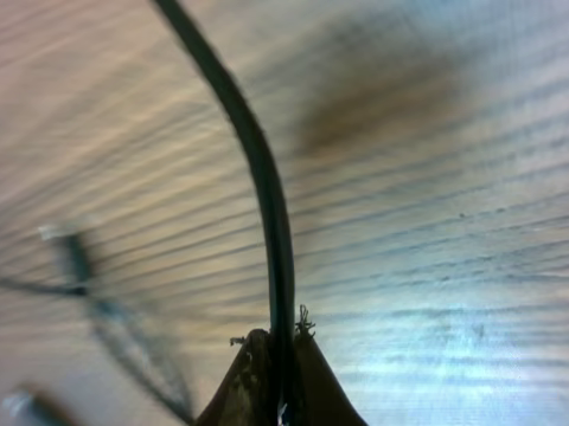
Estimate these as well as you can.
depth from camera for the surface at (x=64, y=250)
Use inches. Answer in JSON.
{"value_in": 7.4}
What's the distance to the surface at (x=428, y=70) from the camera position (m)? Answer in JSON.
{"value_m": 0.119}
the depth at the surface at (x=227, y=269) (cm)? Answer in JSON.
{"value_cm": 16.5}
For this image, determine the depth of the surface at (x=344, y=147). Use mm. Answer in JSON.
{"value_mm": 135}
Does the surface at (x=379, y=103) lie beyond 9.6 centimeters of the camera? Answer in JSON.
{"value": true}
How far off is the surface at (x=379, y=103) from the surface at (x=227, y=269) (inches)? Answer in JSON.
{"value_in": 3.6}
